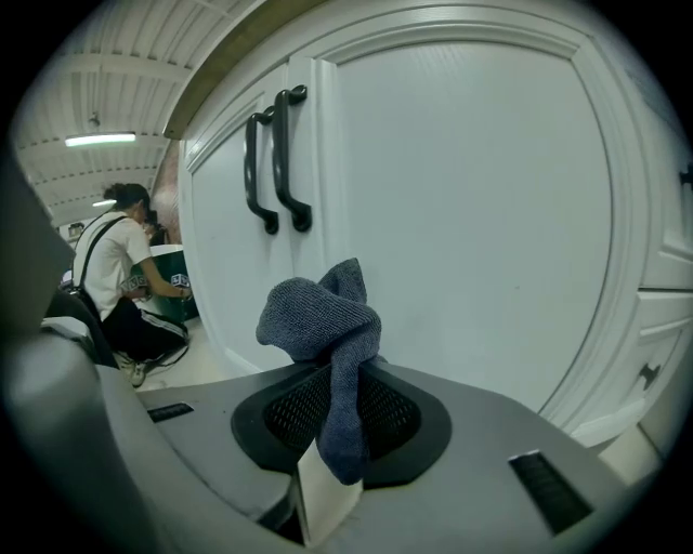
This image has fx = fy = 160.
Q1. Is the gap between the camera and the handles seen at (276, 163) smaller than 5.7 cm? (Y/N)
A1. N

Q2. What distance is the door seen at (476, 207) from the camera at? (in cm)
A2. 7.1 cm

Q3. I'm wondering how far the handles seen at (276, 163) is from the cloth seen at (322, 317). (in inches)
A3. 4.0 in

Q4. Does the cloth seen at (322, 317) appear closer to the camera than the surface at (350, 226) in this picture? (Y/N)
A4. Y

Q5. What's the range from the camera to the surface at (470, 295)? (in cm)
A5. 8.4 cm

